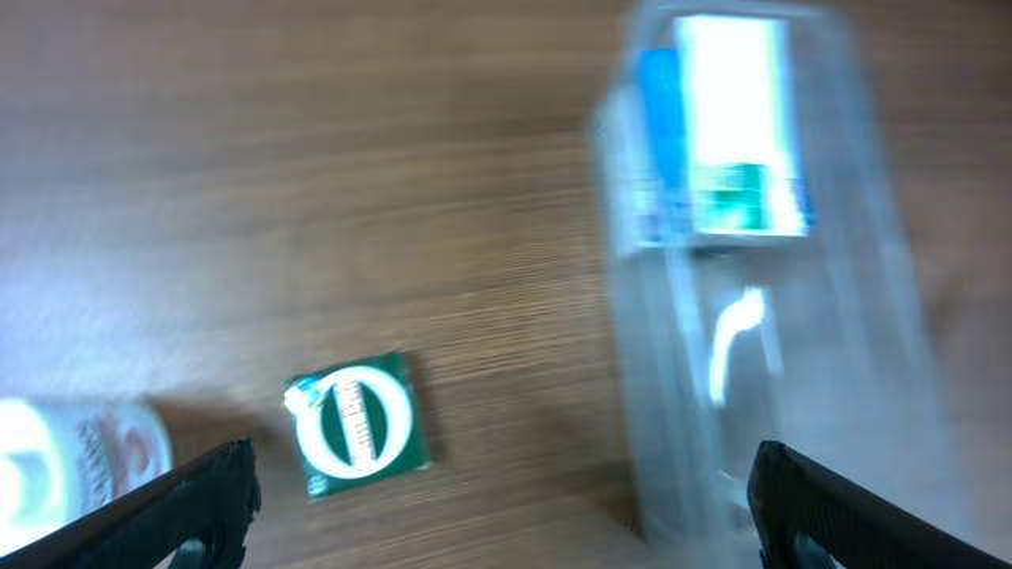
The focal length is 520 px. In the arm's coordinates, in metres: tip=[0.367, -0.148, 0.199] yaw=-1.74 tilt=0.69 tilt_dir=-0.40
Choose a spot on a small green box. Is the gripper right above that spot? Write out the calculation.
Small green box: at (350, 402)
Going straight down, the gripper lands at: (435, 420)
Offset right in the image ≈ -0.046 m
Offset up in the image ≈ 0.010 m
Image right, in the arm's axes = (cos(yaw), sin(yaw)) = (cos(-1.74), sin(-1.74)) = (-0.168, -0.986)
Image up, in the arm's axes = (-sin(yaw), cos(yaw)) = (0.986, -0.168)
Move = offset right · image right + offset up · image up = -0.046 · (-0.168, -0.986) + 0.010 · (0.986, -0.168) = (0.018, 0.044) m
Target = tip + move = (0.367, -0.148) + (0.018, 0.044) = (0.385, -0.104) m
Distance to move = √(0.018² + 0.044²) = 0.048 m
Lined up (within 0.02 m)? 0.048 ≥ 0.02, so no
